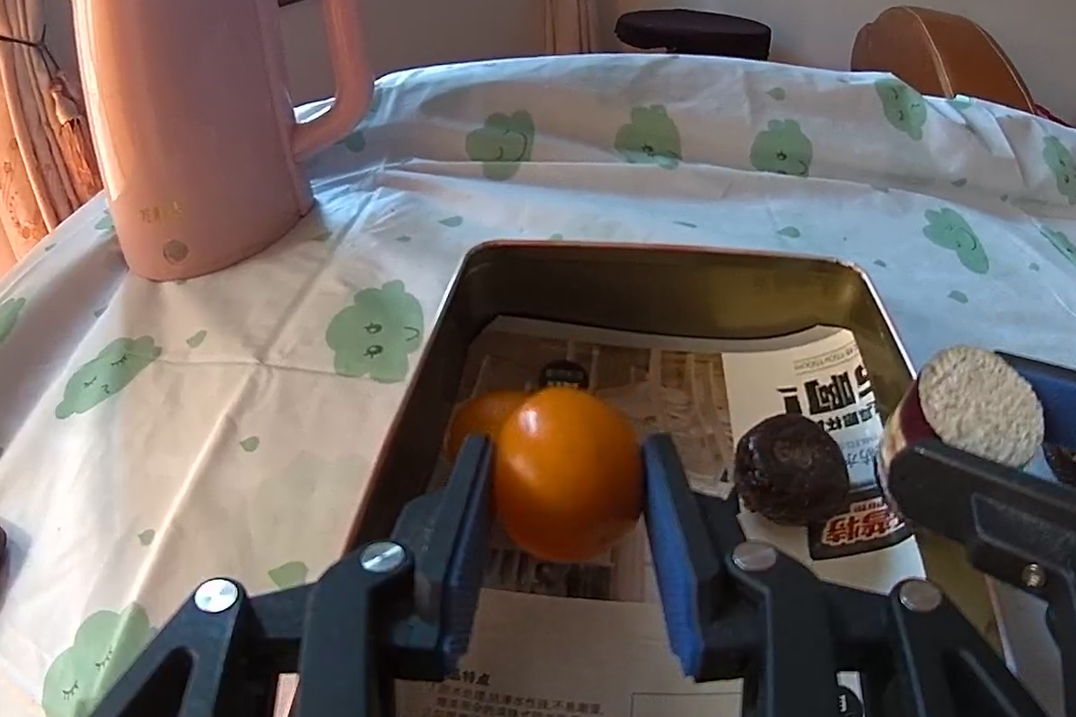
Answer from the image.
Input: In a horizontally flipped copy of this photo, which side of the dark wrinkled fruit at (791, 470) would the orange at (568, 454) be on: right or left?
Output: right
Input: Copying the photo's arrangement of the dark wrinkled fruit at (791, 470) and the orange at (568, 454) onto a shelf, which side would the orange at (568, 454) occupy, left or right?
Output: left
